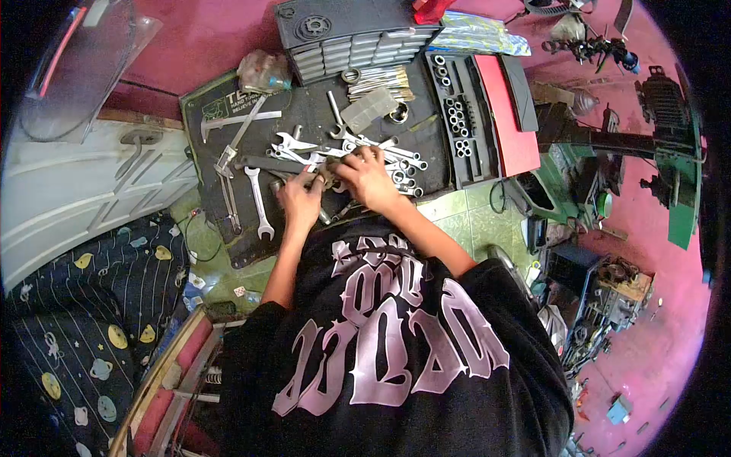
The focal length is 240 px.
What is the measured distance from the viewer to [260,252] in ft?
1.87

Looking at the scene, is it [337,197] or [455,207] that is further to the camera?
[455,207]

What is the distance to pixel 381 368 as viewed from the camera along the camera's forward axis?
199 mm

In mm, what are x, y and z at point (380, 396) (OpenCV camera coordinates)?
(18, 146, 167)

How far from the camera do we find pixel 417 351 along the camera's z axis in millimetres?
215

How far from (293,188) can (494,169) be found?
1.804 ft

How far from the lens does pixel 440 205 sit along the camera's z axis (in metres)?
1.41

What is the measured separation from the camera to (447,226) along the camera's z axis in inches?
57.06

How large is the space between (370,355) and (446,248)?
0.842ft

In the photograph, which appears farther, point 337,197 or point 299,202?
point 337,197

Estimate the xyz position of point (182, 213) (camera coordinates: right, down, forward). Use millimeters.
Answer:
(-1143, -105, 1206)

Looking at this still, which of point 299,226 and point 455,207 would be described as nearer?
point 299,226

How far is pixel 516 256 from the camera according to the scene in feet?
5.14

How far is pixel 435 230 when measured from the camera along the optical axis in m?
0.43

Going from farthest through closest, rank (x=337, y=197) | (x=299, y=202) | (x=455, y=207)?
(x=455, y=207) > (x=337, y=197) > (x=299, y=202)

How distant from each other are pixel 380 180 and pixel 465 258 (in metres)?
0.22

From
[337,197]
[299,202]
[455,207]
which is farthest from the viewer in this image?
[455,207]

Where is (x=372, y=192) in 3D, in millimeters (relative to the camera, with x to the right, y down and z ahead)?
(26, -69, 443)

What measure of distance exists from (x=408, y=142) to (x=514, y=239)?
1.46m

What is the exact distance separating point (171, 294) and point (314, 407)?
1.48 metres

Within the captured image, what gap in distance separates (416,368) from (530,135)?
29.21 inches

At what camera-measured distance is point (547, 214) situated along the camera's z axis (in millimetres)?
1288

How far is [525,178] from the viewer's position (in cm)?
128.3
